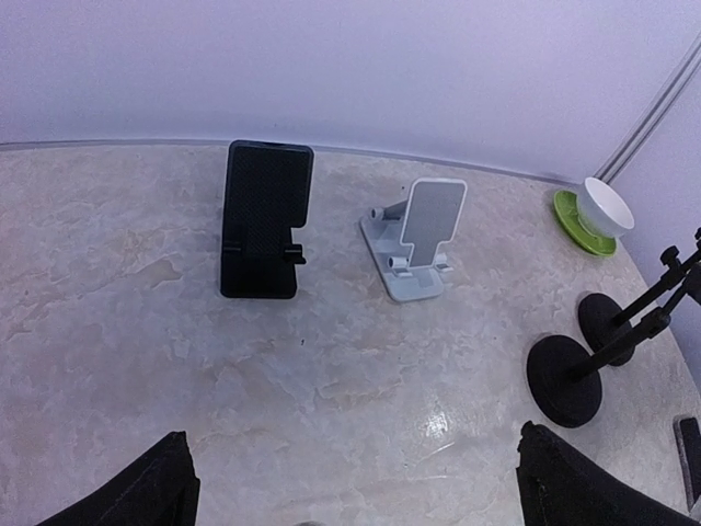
end effector to the black folding stand at <268, 175> axial ... 0.23 m.
the black folding stand at <268, 175> alignment move from the gripper axis ... 0.07 m to the left and 0.02 m up.
the white phone stand at <405, 232> z-depth ... 0.36 m.
side offset from the jaws to the white phone stand at <405, 232> ... 0.05 m to the right.
